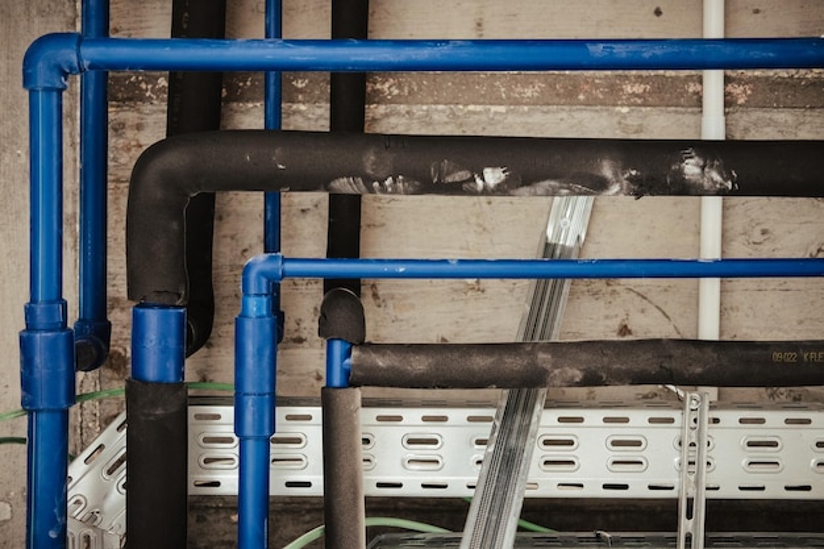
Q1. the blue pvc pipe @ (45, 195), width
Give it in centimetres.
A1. Around 3.6 cm.

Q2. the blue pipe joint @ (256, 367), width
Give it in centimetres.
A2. Around 5.1 cm.

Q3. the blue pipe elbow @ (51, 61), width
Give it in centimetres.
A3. Around 6.7 cm.

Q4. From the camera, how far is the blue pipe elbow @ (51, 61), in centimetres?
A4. Around 131.4 cm.

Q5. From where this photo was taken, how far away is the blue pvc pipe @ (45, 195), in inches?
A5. Around 52.9 in.

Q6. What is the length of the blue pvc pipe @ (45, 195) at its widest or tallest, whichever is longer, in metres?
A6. Around 0.259 m.

